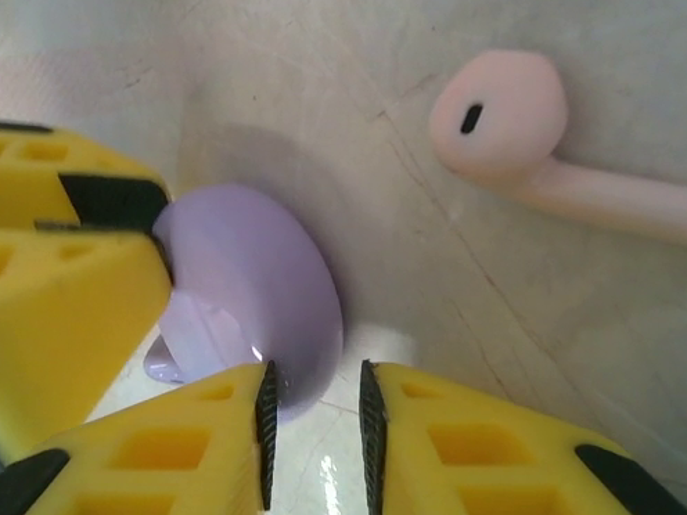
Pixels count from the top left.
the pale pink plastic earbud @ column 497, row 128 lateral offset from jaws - 19 millimetres to the right
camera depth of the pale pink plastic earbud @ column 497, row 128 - 59 millimetres
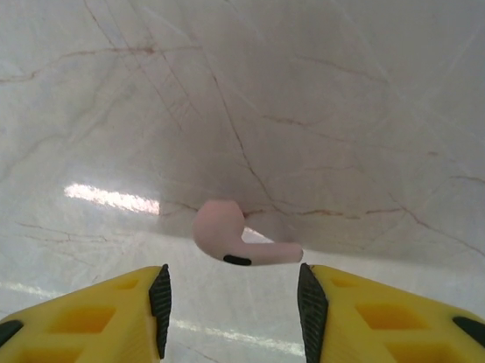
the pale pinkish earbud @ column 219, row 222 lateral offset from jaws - 4 millimetres to the left
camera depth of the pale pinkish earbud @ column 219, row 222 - 97 millimetres
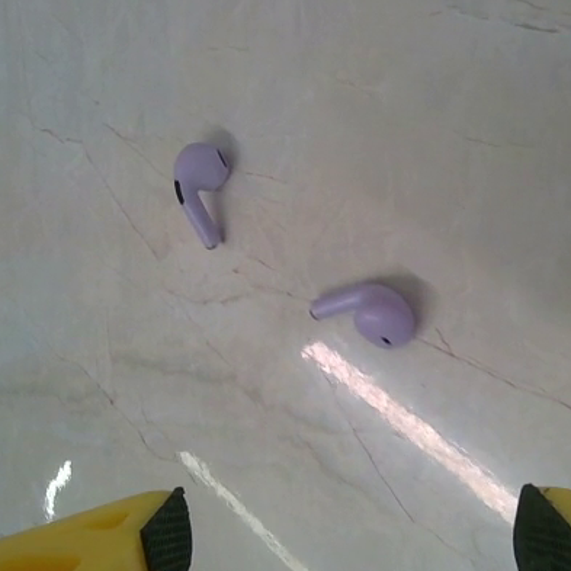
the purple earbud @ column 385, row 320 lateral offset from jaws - 10 millimetres to the right
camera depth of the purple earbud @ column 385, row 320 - 149 millimetres
